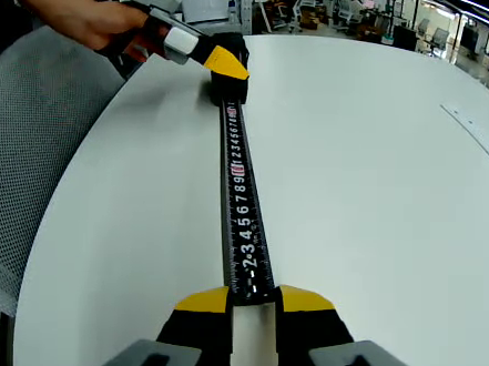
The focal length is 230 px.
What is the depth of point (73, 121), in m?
0.26
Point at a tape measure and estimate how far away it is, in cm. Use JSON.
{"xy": [251, 284], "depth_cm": 11.8}
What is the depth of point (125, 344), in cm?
9.8
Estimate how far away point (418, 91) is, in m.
0.35
